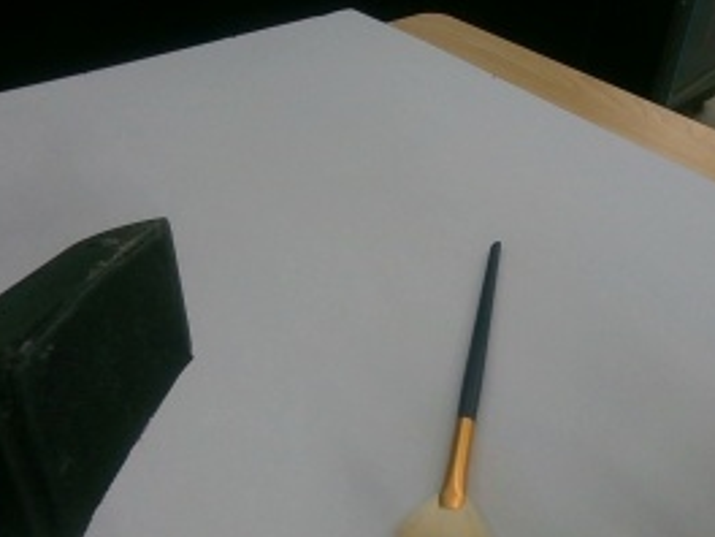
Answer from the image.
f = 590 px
Looking at the point at 656,503 and the point at 391,353, what sits nearer the lens is the point at 656,503.
The depth of the point at 283,356 is ten inches.
Of the point at 461,269 and the point at 691,85, the more remote from the camera is the point at 691,85.
Straight-line distance, the point at 461,269 to the point at 656,503: five inches.
